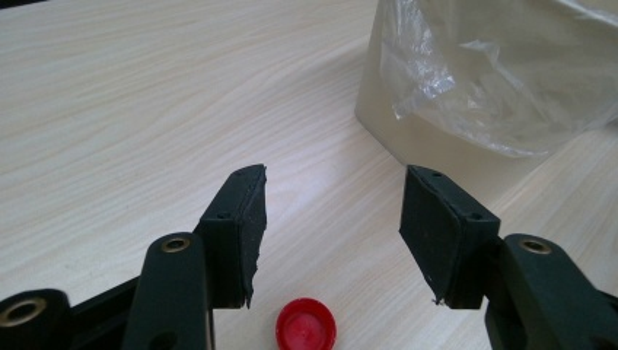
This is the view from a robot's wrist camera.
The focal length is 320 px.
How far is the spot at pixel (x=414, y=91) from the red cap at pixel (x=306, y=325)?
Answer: About 5.7 inches, straight-line.
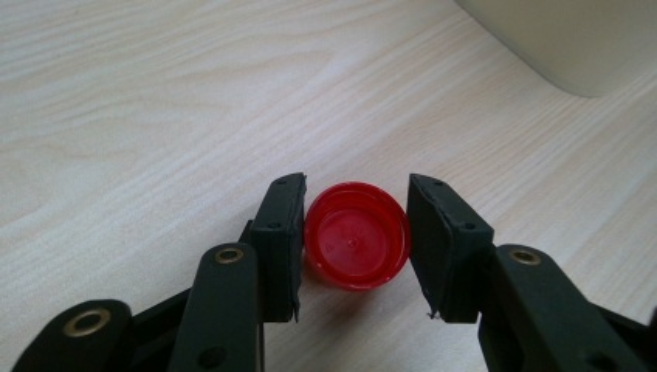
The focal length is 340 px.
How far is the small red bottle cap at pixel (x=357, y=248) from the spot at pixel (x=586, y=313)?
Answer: About 2.0 inches, straight-line.
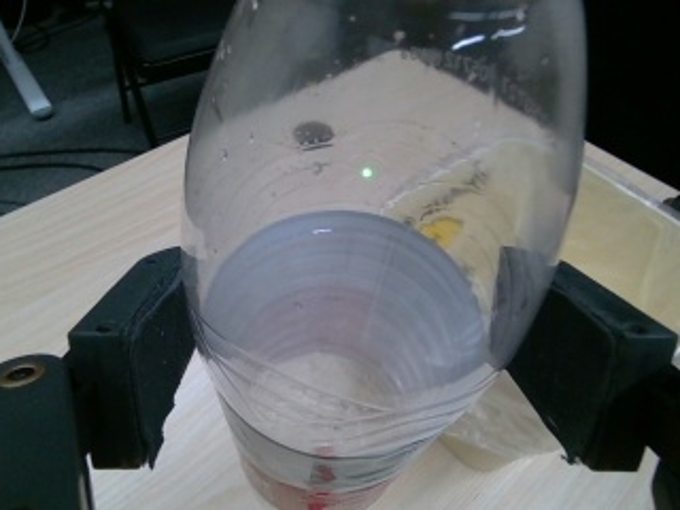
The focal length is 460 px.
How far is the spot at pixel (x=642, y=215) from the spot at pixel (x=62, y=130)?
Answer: About 64.5 inches, straight-line.
